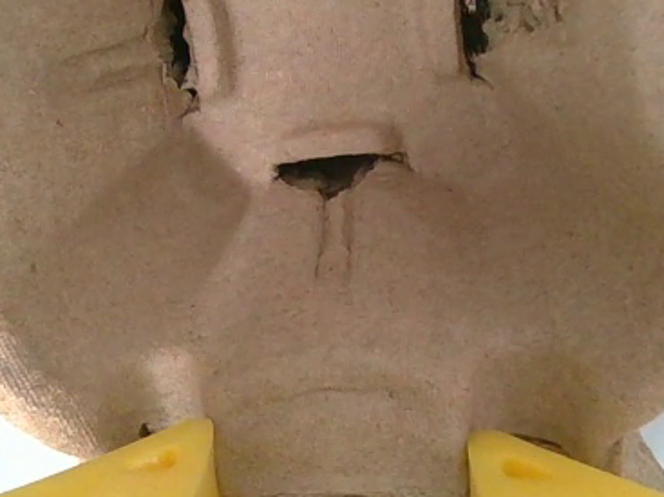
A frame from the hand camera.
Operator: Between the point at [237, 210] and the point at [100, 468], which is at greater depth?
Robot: Depth comparison of the point at [237, 210] and the point at [100, 468]: the farther is the point at [237, 210].
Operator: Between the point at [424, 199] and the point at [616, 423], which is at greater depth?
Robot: Depth comparison of the point at [424, 199] and the point at [616, 423]: the farther is the point at [424, 199].
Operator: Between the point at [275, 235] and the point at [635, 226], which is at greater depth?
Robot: Depth comparison of the point at [275, 235] and the point at [635, 226]: the farther is the point at [275, 235].
